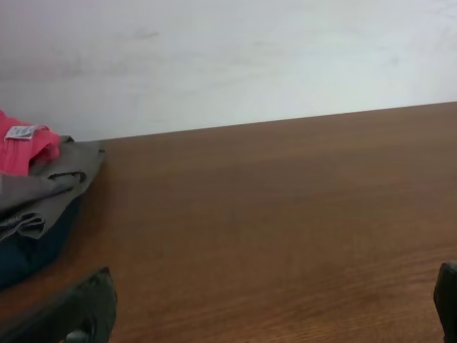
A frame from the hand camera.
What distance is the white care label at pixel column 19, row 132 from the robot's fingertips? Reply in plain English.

Straight-line range from the fingertips to the white care label at pixel column 19, row 132: 412 mm.

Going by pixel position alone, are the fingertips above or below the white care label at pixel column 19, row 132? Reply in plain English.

In the picture, the fingertips are below the white care label at pixel column 19, row 132.

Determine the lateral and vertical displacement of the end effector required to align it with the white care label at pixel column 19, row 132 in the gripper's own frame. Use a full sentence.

Aligning the claw with the white care label at pixel column 19, row 132 in the gripper's own frame takes 296 mm left and 59 mm down.

